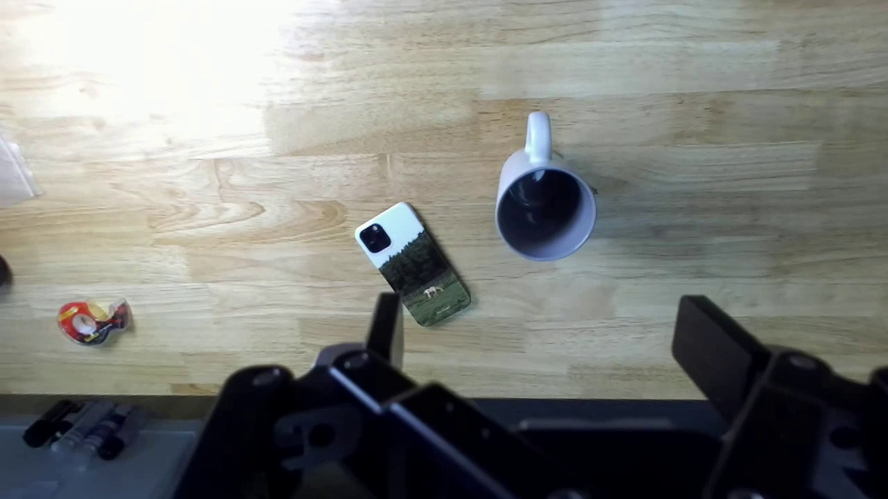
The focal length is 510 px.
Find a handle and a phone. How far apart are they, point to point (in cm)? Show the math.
Handle: at (538, 146), depth ~ 42.7 cm
Phone: at (396, 241), depth ~ 57.6 cm
Difference in the image plane ~ 15.4 cm
Depth difference = 57.6 - 42.7 = 14.9 cm
Total distance = sqrt(difference in the image plane**2 + depth difference**2) = sqrt(15.4**2 + 14.9**2) = 21.4 cm
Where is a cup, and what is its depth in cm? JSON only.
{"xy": [544, 196], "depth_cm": 54.2}
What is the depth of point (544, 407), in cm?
67.4
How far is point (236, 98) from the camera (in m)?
0.54
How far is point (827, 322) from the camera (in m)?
0.59
